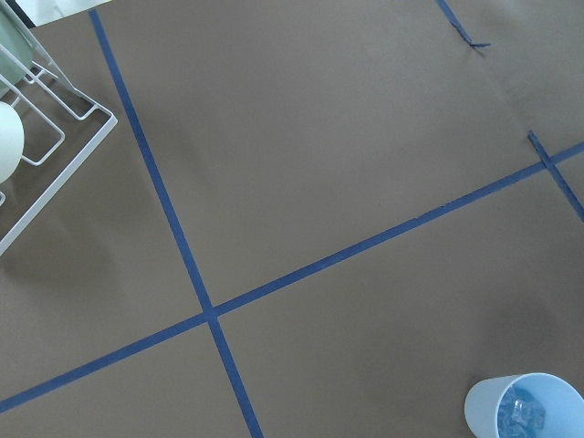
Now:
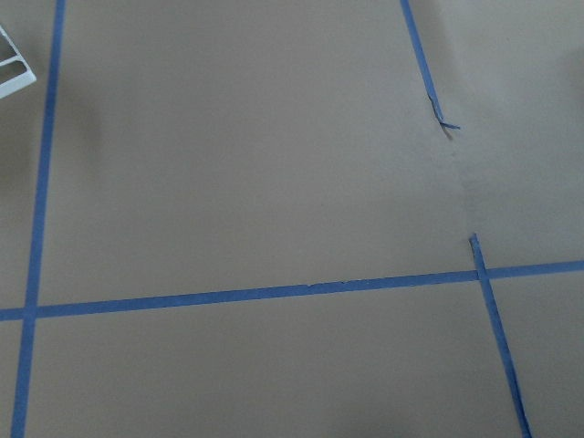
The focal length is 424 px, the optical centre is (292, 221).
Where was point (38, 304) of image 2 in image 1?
[213, 305]
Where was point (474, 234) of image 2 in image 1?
[530, 132]
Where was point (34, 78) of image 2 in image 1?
[116, 120]
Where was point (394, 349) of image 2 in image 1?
[502, 245]
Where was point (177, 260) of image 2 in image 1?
[305, 233]
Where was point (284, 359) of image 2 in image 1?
[421, 280]
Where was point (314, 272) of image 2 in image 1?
[416, 206]
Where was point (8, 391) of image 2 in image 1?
[223, 376]
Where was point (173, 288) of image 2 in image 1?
[313, 256]
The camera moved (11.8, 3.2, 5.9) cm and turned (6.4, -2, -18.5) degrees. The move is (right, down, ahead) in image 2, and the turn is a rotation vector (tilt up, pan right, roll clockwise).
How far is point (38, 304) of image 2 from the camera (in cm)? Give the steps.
Same point in image 1: (213, 305)
Lens distortion: small
With the camera's turn undone = (213, 305) rotated by (-6.4, 2, 18.5) degrees = (196, 326)
Shift in x = 196 - 38 = 158 px
Pixels from centre = 196 - 292 = -96 px
Depth = (focal length * move right - pixels from centre * move ahead) / shift = (424 * 11.8 - (-96) * 5.9) / 158 = (5003.2 - (-566.4)) / 158 = 5569.6 / 158 = 35.3 cm
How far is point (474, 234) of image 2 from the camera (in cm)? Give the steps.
Same point in image 1: (530, 132)
Lens distortion: small
With the camera's turn undone = (530, 132) rotated by (-6.4, 2, 18.5) degrees = (557, 261)
Shift in x = 557 - 474 = 83 px
Pixels from centre = 557 - 292 = 265 px
Depth = (focal length * move right - pixels from centre * move ahead) / shift = (424 * 11.8 - 265 * 5.9) / 83 = (5003.2 - 1563.5) / 83 = 3439.7 / 83 = 41.4 cm
